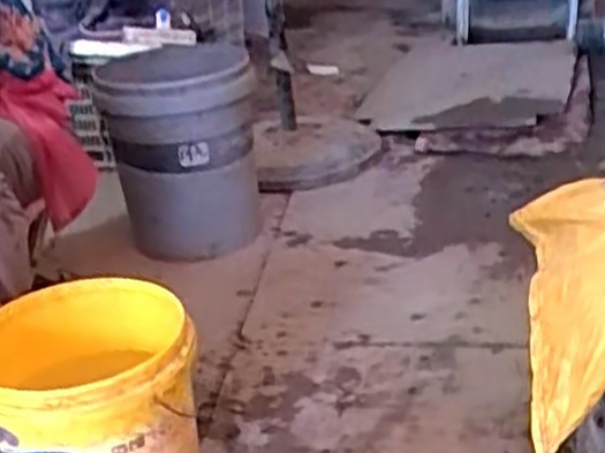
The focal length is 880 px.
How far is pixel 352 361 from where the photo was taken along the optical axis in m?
1.49

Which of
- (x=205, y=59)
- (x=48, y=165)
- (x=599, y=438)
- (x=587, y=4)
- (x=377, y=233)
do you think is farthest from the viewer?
(x=587, y=4)

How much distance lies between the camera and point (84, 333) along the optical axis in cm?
122.8

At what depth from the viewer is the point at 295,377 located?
1428mm

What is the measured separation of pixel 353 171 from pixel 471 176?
0.30m

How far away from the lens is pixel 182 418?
1.08 metres

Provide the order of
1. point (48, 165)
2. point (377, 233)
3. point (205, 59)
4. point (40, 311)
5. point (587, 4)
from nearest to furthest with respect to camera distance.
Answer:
point (40, 311) < point (48, 165) < point (205, 59) < point (377, 233) < point (587, 4)

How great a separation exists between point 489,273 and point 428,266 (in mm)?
130

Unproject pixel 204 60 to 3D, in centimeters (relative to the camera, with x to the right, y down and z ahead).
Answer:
(-18.5, -31.3, 168.9)

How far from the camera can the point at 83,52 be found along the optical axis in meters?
2.32

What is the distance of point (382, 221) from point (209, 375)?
0.63 meters

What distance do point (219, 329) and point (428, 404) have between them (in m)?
0.54

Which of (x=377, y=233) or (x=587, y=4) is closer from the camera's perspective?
(x=377, y=233)

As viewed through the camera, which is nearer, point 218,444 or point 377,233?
point 218,444

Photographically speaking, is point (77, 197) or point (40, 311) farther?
point (77, 197)

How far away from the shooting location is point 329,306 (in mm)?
1648

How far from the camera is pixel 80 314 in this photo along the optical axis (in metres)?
1.23

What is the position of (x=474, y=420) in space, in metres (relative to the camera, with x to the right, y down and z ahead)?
(0.258, 0.291, 1.295)

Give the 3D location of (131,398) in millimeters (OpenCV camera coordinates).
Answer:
(-195, 197, 1011)

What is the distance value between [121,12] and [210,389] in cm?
143.9

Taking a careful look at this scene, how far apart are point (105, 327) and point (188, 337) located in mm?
190

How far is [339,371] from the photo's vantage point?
1.44 metres

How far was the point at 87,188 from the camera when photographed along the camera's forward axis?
4.830 ft
